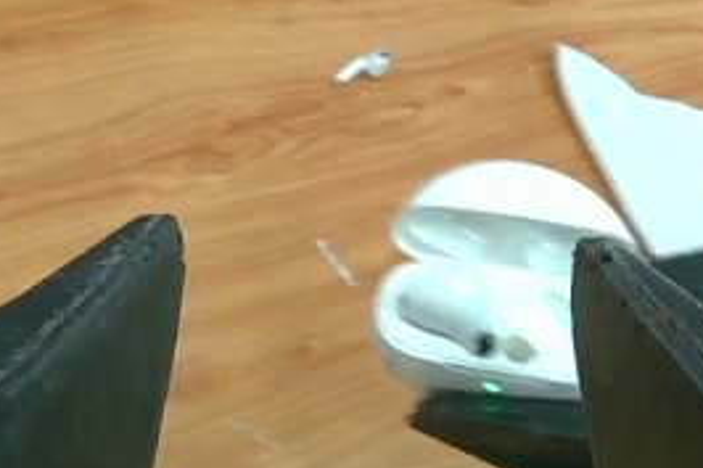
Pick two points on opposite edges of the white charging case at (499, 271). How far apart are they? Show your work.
Actual size ≈ 4.5 cm
Edge pixels: (455, 389), (539, 166)
Size in the image = √((539 - 455)² + (389 - 166)²) = 238 px
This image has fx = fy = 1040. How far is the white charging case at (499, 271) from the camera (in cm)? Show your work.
Distance = focal length × actual size / size in the image = 1040 × 4.5 / 238 = 19.7 cm
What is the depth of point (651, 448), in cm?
10.5
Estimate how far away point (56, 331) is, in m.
0.101
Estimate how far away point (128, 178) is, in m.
0.450
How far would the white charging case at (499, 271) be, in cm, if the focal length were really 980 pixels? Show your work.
Distance = focal length × actual size / size in the image = 980 × 4.5 / 238 = 18.5 cm
